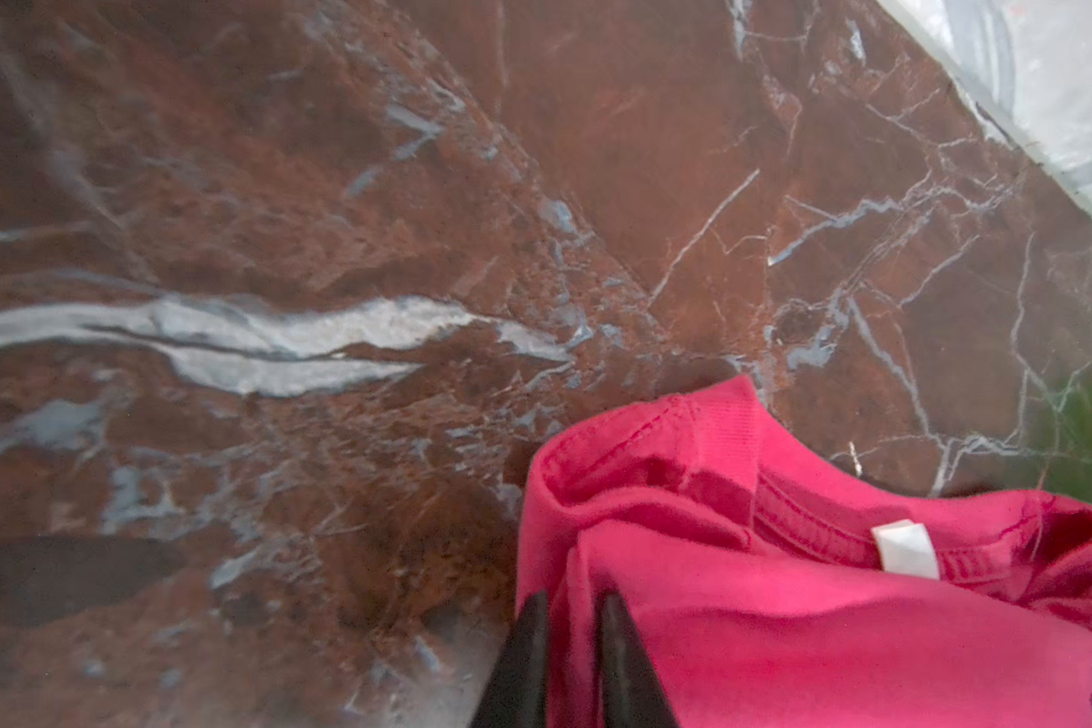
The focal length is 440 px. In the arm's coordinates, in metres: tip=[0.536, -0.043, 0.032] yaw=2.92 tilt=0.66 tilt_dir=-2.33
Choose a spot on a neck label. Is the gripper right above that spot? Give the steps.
Neck label: pixel (906, 549)
Going straight down, the gripper lands at: (570, 623)
Offset right in the picture ≈ 0.120 m
Offset up in the picture ≈ -0.001 m
Picture right, in the arm's axes = (cos(yaw), sin(yaw)) = (cos(2.92), sin(2.92)) = (-0.976, 0.220)
Picture up, in the arm's axes = (-sin(yaw), cos(yaw)) = (-0.220, -0.976)
Move = offset right × picture right + offset up × picture up = 0.120 × (-0.976, 0.220) + (-0.001) × (-0.220, -0.976) = (-0.117, 0.027) m
New position = tip + move = (0.536, -0.043) + (-0.117, 0.027) = (0.419, -0.016) m
Length of the move = √((-0.117)² + 0.027²) = 0.120 m
Lined up (within 0.02 m)? 0.120 ≥ 0.02, so no
